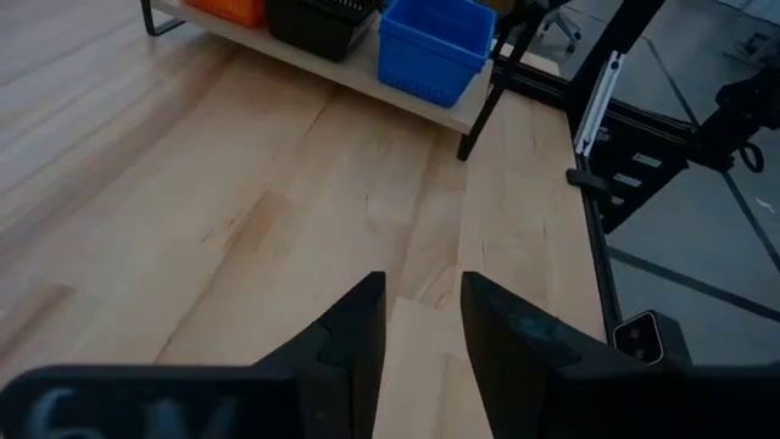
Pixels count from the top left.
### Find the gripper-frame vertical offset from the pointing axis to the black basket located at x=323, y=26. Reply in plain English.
Shift 10.9 cm up.

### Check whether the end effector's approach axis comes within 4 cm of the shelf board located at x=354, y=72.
no

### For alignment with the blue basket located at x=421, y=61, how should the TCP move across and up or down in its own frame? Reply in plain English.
The gripper should go 1.8 cm right and 7.4 cm up.

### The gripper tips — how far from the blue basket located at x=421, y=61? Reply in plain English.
It's 35.7 cm.

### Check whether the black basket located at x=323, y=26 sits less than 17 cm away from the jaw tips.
no

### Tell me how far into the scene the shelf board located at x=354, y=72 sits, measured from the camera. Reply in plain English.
Roughly 45.0 cm.

